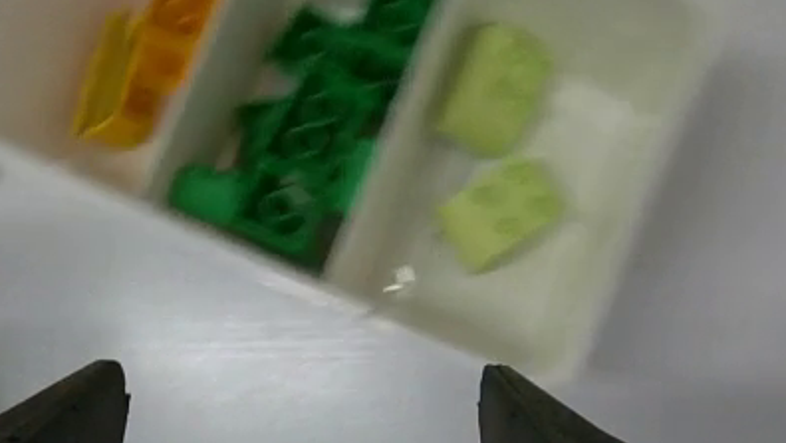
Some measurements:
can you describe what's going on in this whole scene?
a white container with separate compartments sits on a pale surface, holding toy-style bricks sorted by colour. there are yellow and orange pieces on the left, a pile of green ones in the middle, and two light yellow-green bricks on the right. two dark gripper fingers poke in at the bottom of the view.
Which way should I jog the tool to line it up with the tray at pixel (471, 316), left or right?
right
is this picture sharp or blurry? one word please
blurry
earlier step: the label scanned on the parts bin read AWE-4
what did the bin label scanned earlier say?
it said AWE-4
